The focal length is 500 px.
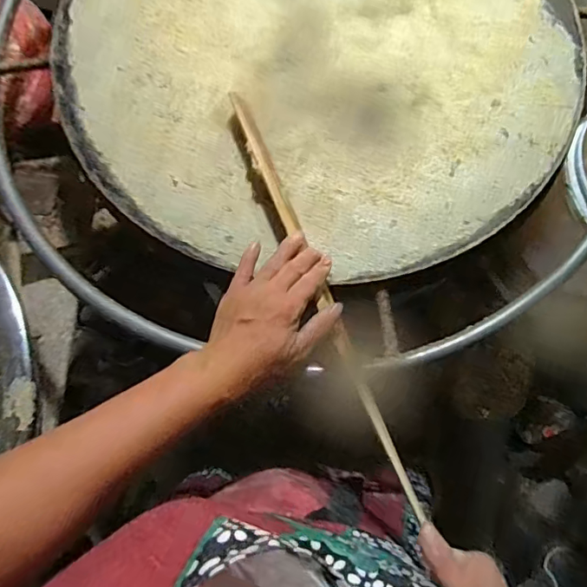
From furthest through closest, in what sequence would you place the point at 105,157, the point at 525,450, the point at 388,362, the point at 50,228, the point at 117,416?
the point at 525,450
the point at 50,228
the point at 105,157
the point at 388,362
the point at 117,416

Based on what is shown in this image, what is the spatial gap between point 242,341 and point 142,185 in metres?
0.237

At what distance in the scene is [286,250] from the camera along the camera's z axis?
1.573 feet

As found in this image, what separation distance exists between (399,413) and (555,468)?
46.3cm

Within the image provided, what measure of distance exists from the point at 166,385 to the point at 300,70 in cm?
38.7

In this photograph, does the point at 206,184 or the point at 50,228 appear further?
the point at 50,228

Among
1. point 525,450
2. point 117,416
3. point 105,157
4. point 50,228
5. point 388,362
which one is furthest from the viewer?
point 525,450

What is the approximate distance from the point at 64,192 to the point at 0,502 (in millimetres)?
537

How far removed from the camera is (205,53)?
22.86 inches

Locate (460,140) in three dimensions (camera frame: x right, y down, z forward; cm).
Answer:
(19.3, -17.8, 54.0)

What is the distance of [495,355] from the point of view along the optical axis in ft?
3.519

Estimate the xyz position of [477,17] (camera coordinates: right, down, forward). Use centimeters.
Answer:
(23.2, -34.8, 57.5)

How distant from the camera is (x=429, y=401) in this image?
1.087 metres

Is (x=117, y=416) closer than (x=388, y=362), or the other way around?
(x=117, y=416)

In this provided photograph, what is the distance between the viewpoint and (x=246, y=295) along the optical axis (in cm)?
45.3

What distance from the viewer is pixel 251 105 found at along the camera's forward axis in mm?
555

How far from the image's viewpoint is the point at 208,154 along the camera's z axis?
56.0 cm

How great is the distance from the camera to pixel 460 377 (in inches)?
42.53

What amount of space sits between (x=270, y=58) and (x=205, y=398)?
0.400 metres

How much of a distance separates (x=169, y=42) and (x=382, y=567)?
0.578 meters

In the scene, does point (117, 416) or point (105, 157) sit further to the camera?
point (105, 157)

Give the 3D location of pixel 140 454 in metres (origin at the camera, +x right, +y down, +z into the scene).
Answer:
(-0.105, 0.111, 0.383)

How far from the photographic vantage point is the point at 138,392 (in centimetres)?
40.5
